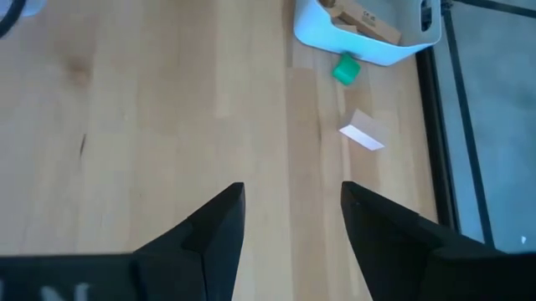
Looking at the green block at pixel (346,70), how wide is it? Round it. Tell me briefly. Roughly 3 cm.
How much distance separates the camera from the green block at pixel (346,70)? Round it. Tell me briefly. Roughly 40 cm from the viewpoint.
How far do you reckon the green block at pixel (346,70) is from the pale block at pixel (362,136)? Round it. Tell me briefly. Roughly 10 cm in a straight line.
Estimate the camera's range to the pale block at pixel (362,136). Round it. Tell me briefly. Close to 38 cm.
